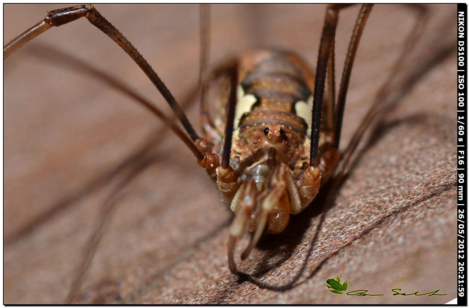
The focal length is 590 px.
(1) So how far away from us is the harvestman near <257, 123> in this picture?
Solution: Relative to the camera, the harvestman near <257, 123> sits at a depth of 2.7 cm.
